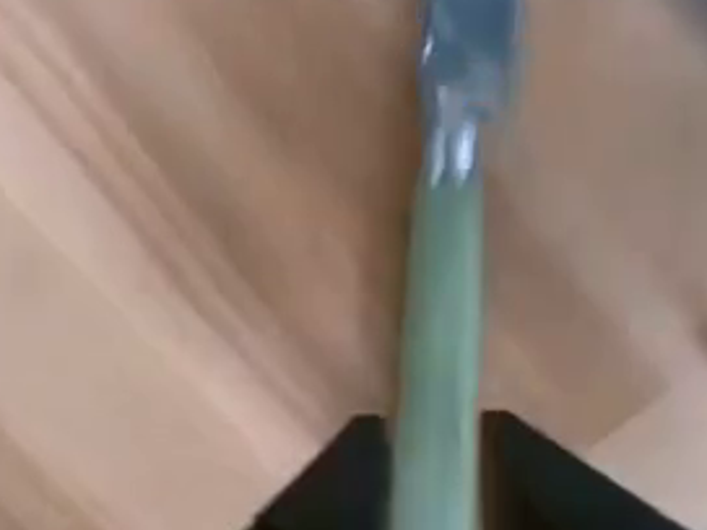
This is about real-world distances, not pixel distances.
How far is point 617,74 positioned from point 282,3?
6.8 centimetres

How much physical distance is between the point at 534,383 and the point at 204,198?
82 mm

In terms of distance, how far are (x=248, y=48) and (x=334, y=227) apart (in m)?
0.039

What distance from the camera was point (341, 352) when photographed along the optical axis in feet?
0.602

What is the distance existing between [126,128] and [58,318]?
43 mm

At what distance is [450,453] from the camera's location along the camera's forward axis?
18.2 cm

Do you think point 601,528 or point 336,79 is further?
point 336,79

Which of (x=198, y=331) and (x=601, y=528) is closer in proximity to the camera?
(x=601, y=528)

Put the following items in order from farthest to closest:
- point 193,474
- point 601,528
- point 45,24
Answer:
point 193,474
point 45,24
point 601,528

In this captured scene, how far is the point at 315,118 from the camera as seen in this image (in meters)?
0.172

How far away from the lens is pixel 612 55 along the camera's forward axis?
17.1 centimetres

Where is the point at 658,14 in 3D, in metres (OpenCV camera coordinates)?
(0.060, -0.050, 0.170)

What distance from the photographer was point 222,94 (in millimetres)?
170

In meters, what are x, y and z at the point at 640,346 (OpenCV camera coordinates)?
(0.064, 0.018, 0.187)

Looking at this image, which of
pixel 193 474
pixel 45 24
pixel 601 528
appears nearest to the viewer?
pixel 601 528

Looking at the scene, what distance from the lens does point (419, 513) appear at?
7.27 inches

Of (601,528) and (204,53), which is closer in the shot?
(601,528)

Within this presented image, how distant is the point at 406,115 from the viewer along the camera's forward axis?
0.172 m

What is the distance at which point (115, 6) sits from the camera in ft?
0.540

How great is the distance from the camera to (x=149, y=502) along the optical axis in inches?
7.46

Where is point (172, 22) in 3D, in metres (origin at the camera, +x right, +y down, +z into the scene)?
(-0.035, -0.047, 0.166)

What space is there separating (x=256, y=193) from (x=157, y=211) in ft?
0.068
